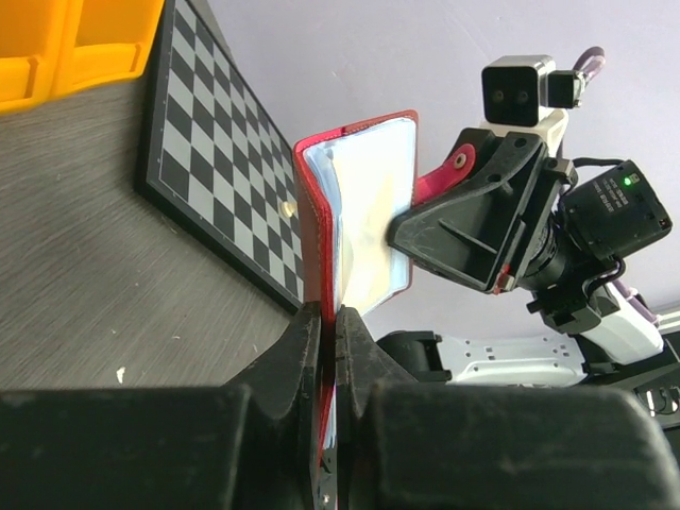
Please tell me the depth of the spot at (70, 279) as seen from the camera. 0.268 m.
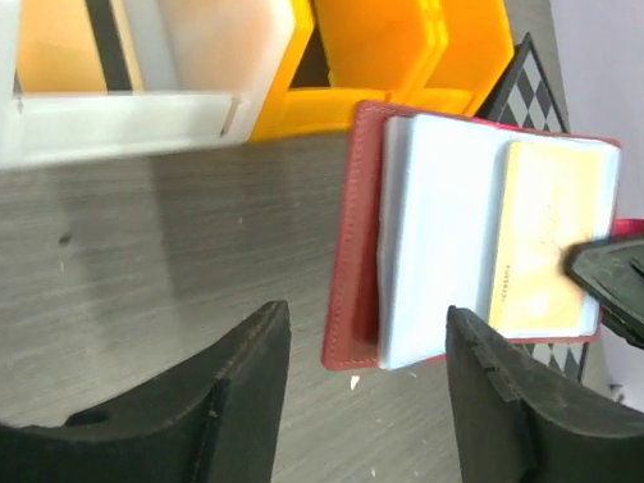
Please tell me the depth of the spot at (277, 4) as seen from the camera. 0.237 m.
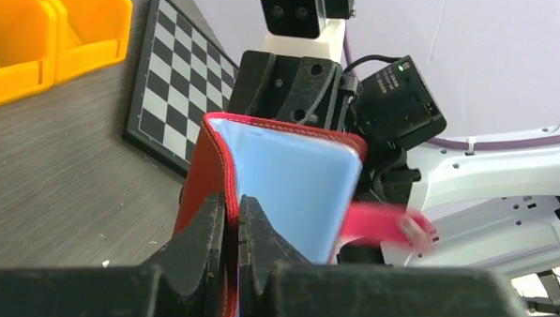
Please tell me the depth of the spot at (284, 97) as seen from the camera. 0.271 m.
